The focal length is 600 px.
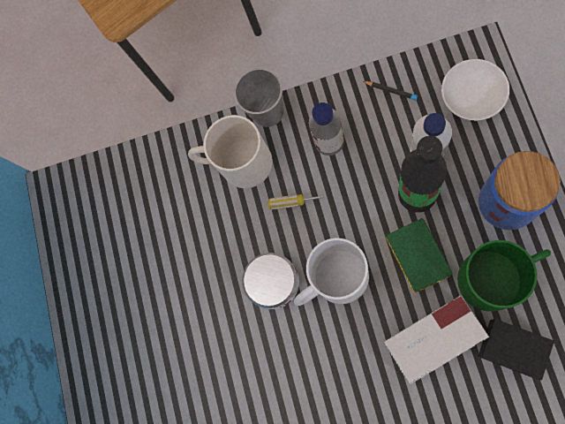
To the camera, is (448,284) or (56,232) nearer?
(448,284)

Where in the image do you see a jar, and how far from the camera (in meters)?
[519, 190], 0.787 meters

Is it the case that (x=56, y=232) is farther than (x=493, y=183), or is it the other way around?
(x=56, y=232)

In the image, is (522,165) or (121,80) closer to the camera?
(522,165)

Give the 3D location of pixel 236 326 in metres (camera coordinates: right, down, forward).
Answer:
(-0.073, 0.179, 0.940)

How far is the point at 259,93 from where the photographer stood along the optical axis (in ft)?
3.252

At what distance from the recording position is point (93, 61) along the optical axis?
2.165 m

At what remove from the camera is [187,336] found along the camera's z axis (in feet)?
3.111

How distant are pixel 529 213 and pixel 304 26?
1442 millimetres

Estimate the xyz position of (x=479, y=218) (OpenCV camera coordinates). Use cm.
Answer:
(30.1, 1.0, 91.7)

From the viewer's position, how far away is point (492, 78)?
3.109ft

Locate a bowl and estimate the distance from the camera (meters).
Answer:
[475,89], 0.956 meters

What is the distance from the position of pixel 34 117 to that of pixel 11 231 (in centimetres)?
133.7

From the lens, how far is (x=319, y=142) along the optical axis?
36.21 inches

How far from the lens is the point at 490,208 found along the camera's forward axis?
85.6 centimetres

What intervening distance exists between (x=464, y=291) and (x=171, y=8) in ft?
5.537

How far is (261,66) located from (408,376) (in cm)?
145.7

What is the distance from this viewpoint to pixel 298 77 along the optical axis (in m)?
2.028

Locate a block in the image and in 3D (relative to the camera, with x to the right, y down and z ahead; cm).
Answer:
[516,349], at (32.5, 19.0, 83.1)

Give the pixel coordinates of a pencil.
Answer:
(392, 90)

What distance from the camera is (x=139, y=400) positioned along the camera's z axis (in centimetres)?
93.9
